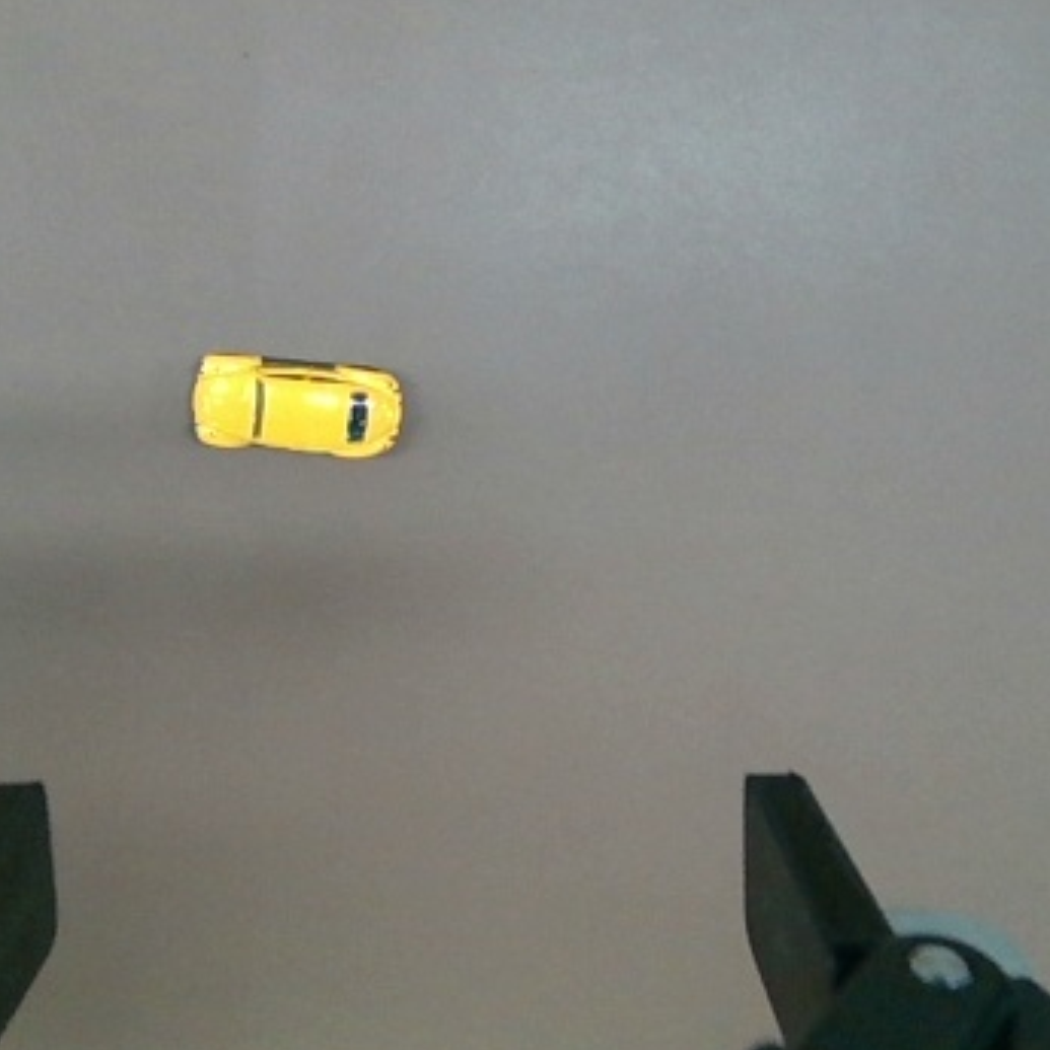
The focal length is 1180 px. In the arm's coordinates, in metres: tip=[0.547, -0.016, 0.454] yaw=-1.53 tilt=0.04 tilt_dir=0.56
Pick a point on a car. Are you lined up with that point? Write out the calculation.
Car: pixel (293, 406)
Going straight down, the gripper lands at: (468, 410)
Error right in the picture ≈ -0.085 m
Error up in the picture ≈ 0.006 m
Picture right, in the arm's axes = (cos(yaw), sin(yaw)) = (cos(-1.53), sin(-1.53)) = (0.041, -0.999)
Picture up, in the arm's axes = (-sin(yaw), cos(yaw)) = (0.999, 0.041)
Move = error right · picture right + error up · picture up = -0.085 · (0.041, -0.999) + 0.006 · (0.999, 0.041) = (0.003, 0.085) m
New position = tip + move = (0.547, -0.016) + (0.003, 0.085) = (0.550, 0.069) m
Length of the move = √(0.003² + 0.085²) = 0.085 m
Lined up (within 0.02 m)? 0.085 ≥ 0.02, so no
